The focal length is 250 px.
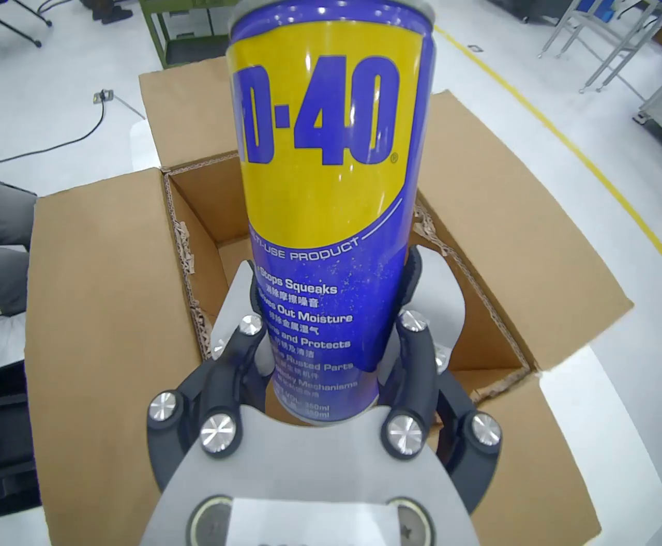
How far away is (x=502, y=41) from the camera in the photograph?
2.173m

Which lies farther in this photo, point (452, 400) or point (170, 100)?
point (170, 100)

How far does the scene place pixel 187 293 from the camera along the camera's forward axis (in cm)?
19.6

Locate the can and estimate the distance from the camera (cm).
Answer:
(326, 170), 6.5 cm

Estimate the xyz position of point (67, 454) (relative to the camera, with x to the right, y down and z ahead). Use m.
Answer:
(-0.161, 0.120, 0.137)

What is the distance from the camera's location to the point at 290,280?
82 mm

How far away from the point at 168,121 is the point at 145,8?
1407mm

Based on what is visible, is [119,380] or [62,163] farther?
[62,163]

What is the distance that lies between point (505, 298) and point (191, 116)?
0.351 m

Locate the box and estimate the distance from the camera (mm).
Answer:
(103,289), 183 mm

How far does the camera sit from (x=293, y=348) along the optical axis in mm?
97

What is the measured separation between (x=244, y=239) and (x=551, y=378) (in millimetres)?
497

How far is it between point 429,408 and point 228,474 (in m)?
0.049

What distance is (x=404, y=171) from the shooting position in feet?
0.237

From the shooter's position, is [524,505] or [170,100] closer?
[524,505]

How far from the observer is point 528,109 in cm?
172.7

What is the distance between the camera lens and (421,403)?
62 millimetres

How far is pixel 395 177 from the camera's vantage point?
0.071 meters

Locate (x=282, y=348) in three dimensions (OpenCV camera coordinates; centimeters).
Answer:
(-1.7, 3.5, 10.1)
